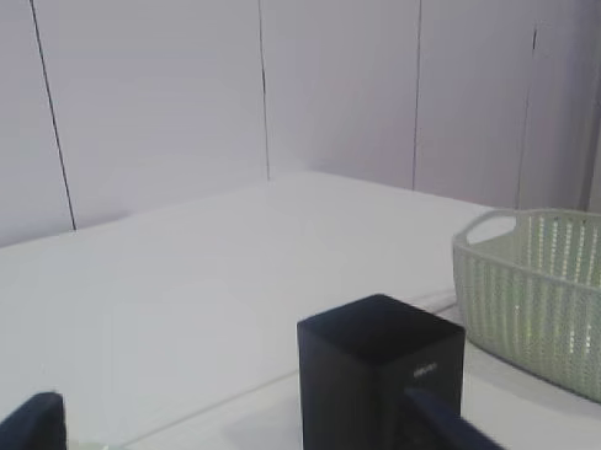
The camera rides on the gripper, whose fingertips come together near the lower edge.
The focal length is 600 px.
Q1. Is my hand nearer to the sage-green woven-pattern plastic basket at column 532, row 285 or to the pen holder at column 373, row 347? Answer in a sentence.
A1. The jaws are nearer to one of the sage-green woven-pattern plastic basket at column 532, row 285 and the pen holder at column 373, row 347, namely the pen holder.

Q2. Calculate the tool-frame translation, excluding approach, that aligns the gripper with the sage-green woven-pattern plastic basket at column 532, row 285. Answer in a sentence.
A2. To line the gripper up with the sage-green woven-pattern plastic basket at column 532, row 285 in its own frame, it should move 9.0 inches right and 3.8 inches down.

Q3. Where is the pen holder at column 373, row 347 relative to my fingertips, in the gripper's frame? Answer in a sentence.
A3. The TCP reaches the pen holder at column 373, row 347 after a tool-frame translation of 3.5 inches right, 3.7 inches down and 8.5 inches forward.

